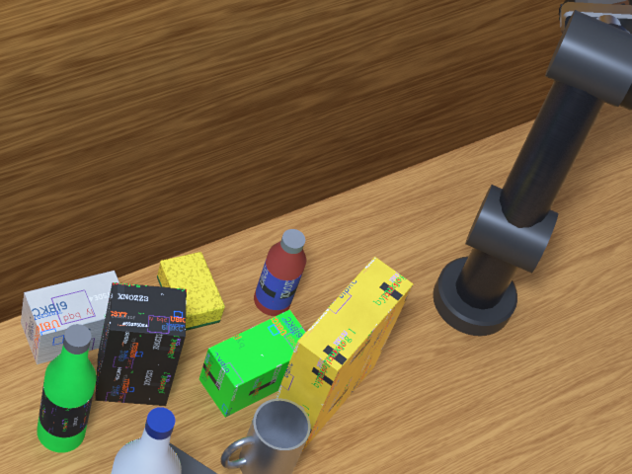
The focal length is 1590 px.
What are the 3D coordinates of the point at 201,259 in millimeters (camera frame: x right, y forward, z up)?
(-152, 2124, -30)

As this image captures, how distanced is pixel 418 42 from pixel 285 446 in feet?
3.25

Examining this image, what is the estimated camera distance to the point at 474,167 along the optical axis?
93.32 inches

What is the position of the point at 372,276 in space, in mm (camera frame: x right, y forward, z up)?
(70, 1959, -49)

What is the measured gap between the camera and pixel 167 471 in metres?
1.74

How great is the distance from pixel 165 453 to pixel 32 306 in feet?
1.18

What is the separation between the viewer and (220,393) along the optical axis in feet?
6.63

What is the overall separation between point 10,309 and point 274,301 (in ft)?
2.61

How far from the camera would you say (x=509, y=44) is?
2980 millimetres

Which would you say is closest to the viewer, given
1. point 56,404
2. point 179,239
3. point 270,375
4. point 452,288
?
point 56,404

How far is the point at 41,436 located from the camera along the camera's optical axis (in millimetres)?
1953

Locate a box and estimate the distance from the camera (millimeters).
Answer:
[140, 344], 1905 millimeters

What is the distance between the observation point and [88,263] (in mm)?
2774

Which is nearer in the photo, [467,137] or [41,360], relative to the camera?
[41,360]

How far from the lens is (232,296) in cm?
214.9

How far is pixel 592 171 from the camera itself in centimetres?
241.5

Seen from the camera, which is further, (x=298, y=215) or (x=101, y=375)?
(x=298, y=215)

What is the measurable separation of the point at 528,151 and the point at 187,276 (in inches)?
18.82
